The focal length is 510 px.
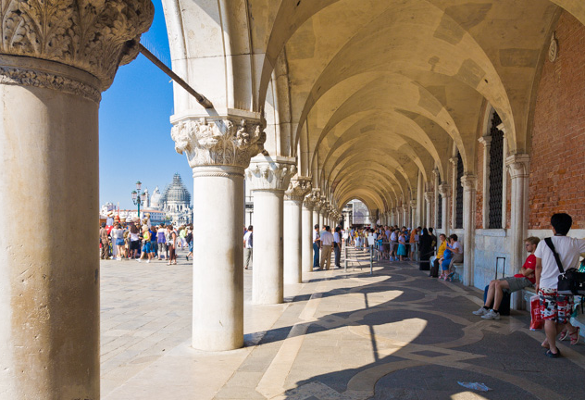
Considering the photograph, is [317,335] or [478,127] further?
[478,127]

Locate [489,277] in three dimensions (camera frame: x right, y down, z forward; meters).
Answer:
(4.19, 1.65, 11.28)

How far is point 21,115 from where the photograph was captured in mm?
1901

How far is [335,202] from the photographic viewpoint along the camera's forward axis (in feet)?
126

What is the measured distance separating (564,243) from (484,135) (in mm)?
7078

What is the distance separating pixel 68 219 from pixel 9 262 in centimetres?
26

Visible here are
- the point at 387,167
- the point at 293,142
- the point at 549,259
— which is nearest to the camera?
the point at 549,259

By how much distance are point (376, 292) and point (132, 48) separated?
28.8ft

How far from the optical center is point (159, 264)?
17209mm

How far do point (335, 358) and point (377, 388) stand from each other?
936mm

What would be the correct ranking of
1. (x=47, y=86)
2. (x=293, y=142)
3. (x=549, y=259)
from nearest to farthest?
(x=47, y=86) < (x=549, y=259) < (x=293, y=142)

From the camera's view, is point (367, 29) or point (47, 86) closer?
point (47, 86)

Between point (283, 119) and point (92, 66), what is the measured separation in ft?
24.3

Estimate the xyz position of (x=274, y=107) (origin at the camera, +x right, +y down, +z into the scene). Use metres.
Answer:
(-0.33, -1.65, 9.16)

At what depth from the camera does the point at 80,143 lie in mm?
2076

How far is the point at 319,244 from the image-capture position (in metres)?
16.1

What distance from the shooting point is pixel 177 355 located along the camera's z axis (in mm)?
5231

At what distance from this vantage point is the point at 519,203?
9.26 meters

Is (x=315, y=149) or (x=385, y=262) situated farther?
(x=385, y=262)

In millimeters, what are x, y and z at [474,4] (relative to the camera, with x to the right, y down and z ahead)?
(2917, -3153, 8419)

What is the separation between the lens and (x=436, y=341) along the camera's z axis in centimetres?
612

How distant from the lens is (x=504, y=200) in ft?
35.0

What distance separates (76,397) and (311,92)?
8096 mm
